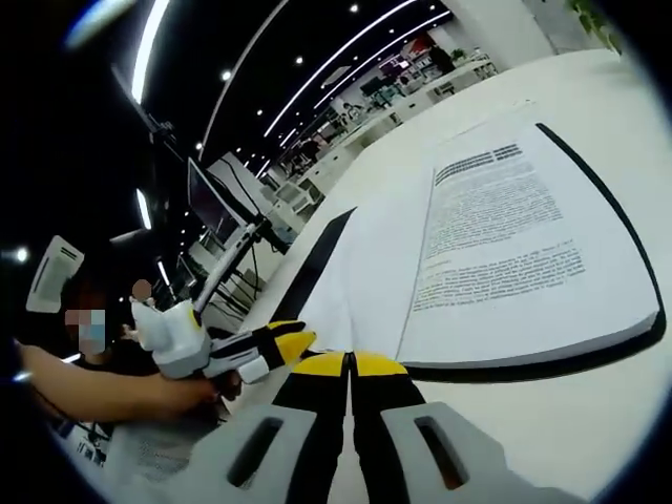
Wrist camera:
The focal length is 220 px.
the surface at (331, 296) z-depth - 27.3 centimeters
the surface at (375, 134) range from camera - 307.3 centimeters
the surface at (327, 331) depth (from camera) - 22.6 centimeters
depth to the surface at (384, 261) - 23.7 centimeters
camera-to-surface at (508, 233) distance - 13.5 centimeters
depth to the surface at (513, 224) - 13.5 centimeters
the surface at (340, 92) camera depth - 521.9 centimeters
